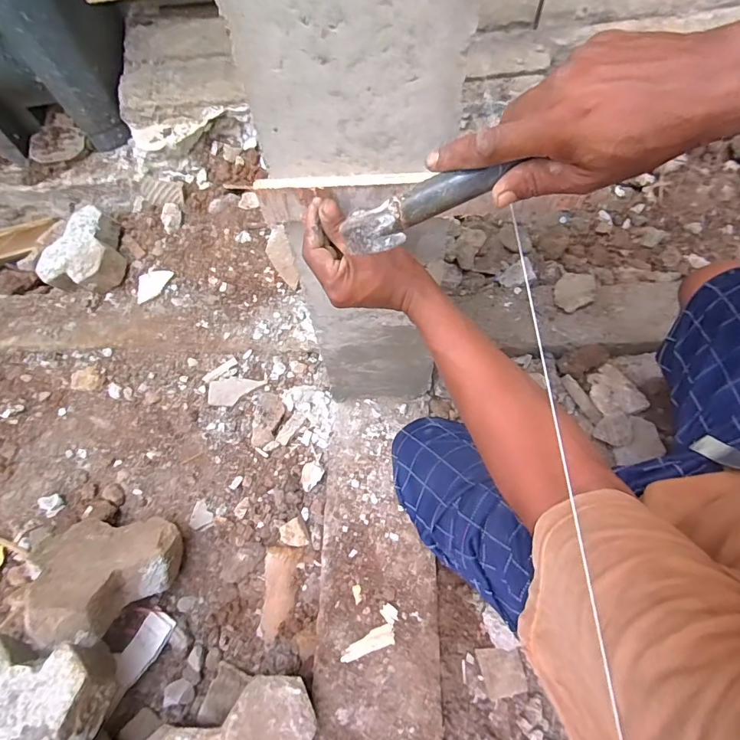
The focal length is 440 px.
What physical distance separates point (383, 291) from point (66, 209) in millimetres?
1161

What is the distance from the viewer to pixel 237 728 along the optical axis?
1.641 feet

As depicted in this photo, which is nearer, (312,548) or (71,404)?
(312,548)

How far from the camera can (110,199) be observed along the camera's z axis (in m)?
1.13

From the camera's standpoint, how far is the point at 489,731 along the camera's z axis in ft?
1.96

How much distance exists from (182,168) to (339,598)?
3.324 feet

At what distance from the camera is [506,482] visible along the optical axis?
13.55 inches

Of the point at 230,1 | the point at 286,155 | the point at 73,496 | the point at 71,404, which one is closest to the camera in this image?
the point at 230,1

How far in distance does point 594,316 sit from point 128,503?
0.93 meters

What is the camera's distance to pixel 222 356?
89.8 centimetres

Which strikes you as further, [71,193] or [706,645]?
[71,193]

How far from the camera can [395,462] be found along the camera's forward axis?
62.7cm

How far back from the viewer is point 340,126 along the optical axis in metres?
0.37

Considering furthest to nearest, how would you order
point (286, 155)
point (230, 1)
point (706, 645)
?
point (286, 155) → point (230, 1) → point (706, 645)

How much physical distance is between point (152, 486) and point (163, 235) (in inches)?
23.48

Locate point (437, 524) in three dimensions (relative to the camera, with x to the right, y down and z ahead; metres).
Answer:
(0.086, 0.195, 0.550)

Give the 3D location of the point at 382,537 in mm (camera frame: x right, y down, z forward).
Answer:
(20, 259, 675)

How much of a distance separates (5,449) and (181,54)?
38.48 inches

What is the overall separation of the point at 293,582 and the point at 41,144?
1255mm

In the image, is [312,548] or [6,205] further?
[6,205]

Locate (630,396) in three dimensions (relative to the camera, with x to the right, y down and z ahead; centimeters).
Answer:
(46.1, 4.7, 77.2)

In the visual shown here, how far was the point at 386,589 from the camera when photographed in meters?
0.64

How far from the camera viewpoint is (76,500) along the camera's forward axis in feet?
2.48
